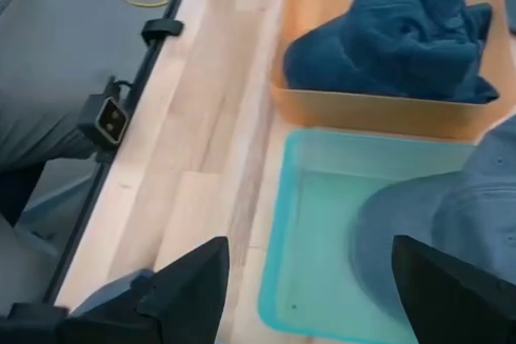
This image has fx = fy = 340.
Q1. How far should the hand move laterally to line up with the stitched brim at column 396, row 214?
A. right 113mm
B. left 113mm
A1. A.

Q2. what depth is the stitched brim at column 396, row 214 at
A. 159mm
B. 346mm
A2. B.

